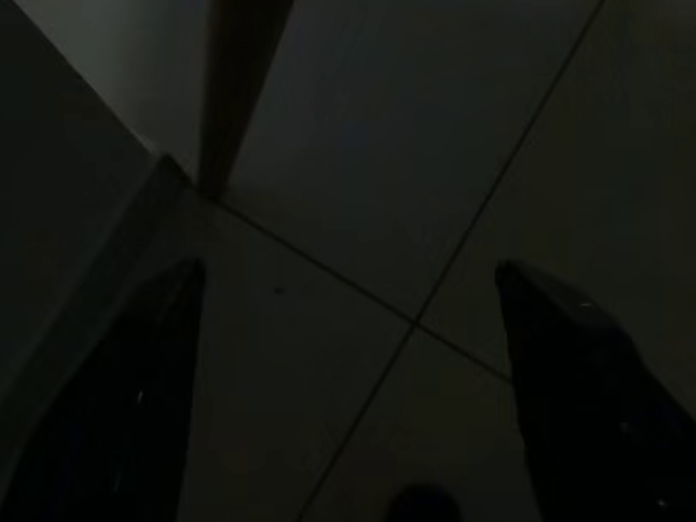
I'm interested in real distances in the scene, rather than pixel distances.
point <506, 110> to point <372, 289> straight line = 23.9 centimetres
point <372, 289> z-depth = 69.9 centimetres
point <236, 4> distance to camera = 35.8 centimetres
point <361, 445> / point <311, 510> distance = 7.6 centimetres
